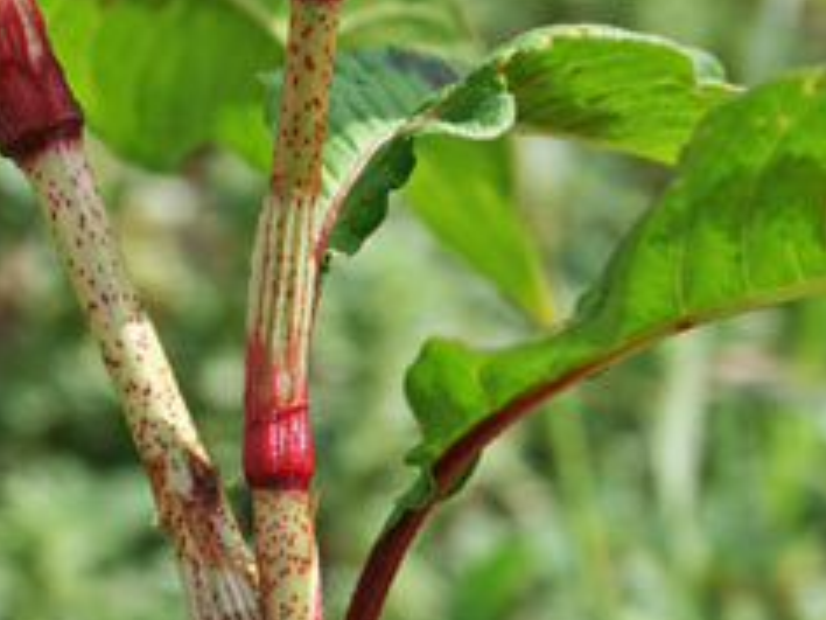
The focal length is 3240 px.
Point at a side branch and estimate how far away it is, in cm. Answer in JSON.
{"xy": [407, 534], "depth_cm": 24.2}
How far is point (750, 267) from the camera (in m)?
0.231
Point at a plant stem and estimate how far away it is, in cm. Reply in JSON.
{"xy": [166, 453], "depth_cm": 23.8}
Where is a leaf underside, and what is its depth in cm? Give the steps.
Location: (484, 117)
Opposite edges: (323, 180), (719, 71)
Apparent size = sqrt((719 - 323)^2 + (180 - 71)^2) = 411 px
Physical size: about 3.2 cm
Distance from the camera = focal length * physical size / apparent size = 3240 * 3.2 / 411 = 25.2 cm
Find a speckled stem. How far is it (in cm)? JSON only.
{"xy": [292, 345], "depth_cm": 24.0}
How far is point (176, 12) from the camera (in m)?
0.294
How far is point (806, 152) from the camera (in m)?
0.225
